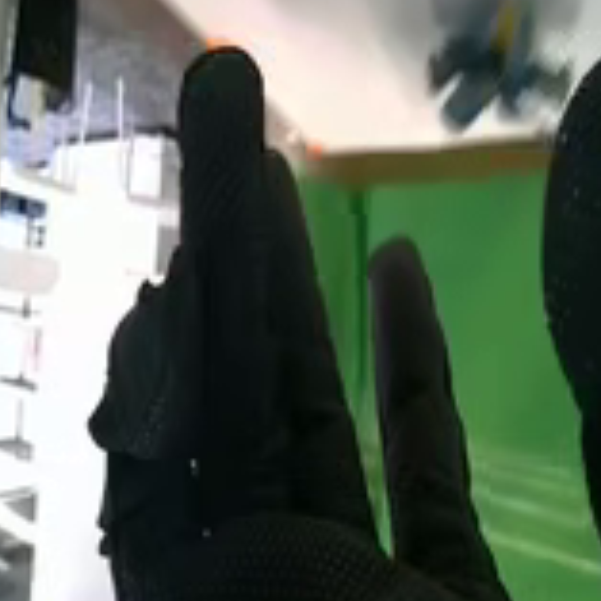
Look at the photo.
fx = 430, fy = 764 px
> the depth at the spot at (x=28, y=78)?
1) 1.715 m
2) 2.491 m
1)
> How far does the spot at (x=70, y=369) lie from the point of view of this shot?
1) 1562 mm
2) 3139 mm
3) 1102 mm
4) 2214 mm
2)
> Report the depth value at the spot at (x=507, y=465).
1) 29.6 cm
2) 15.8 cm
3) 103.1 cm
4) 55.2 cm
3)
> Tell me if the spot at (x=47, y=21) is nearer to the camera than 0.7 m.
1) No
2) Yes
1)
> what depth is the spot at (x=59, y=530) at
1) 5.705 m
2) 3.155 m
2)
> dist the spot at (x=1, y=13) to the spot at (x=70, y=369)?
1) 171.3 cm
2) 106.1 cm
1)
